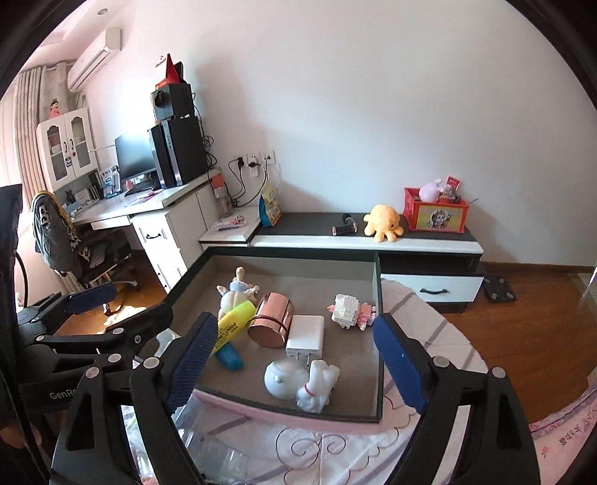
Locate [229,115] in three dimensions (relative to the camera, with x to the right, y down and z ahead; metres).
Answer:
(-0.377, -0.813, 1.122)

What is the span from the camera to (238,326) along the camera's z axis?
0.263 m

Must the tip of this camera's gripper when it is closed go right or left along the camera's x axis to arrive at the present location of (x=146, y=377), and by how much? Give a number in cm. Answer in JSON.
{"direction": "left", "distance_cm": 5.2}

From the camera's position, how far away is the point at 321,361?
19.0cm

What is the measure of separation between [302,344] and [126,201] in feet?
4.838

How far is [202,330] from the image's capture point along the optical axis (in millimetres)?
90

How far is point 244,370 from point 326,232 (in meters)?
0.943

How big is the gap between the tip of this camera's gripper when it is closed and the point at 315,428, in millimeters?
129

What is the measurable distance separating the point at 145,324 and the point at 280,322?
15.9 cm

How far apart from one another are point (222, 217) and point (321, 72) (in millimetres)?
1013

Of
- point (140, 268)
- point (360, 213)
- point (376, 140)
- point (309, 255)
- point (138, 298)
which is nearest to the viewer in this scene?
point (309, 255)

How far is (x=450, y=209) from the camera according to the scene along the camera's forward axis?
3.075 ft

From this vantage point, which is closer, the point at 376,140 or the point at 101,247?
the point at 376,140

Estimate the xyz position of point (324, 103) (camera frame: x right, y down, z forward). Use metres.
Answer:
(0.154, -0.789, 0.996)

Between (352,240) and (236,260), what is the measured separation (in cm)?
75.5

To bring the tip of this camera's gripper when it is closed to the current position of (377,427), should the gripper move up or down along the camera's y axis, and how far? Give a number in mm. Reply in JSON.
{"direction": "down", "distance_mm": 106}

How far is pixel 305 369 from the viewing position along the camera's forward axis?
19.6cm

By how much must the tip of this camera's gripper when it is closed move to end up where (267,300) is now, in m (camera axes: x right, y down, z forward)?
(-0.033, 0.018, 0.143)

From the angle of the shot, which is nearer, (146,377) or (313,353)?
(146,377)

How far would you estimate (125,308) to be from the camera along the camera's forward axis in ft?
4.554

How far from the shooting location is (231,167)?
1.293 meters

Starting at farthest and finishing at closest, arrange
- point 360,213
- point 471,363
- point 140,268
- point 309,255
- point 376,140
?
point 140,268 > point 360,213 > point 376,140 > point 309,255 > point 471,363

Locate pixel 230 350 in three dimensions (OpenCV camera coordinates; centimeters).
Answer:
(-7.4, 11.0, 24.6)

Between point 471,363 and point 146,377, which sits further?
point 471,363

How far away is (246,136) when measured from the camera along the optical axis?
1.180 m

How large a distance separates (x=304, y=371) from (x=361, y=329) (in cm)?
10.1

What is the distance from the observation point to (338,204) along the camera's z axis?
129.8 centimetres
